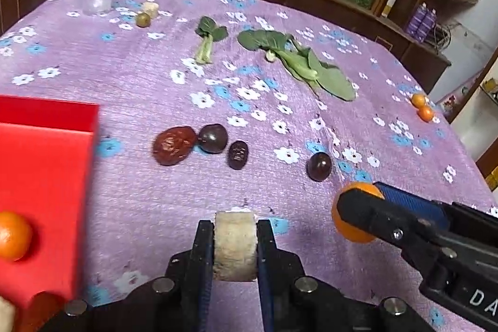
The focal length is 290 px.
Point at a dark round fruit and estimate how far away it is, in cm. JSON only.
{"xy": [213, 137], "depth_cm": 25.4}
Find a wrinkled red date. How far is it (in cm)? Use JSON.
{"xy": [171, 147], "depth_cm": 22.9}
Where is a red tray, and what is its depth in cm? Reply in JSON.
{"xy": [20, 156], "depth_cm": 19.6}
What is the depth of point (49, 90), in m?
0.260
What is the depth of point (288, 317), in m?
0.069
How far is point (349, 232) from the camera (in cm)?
14.4
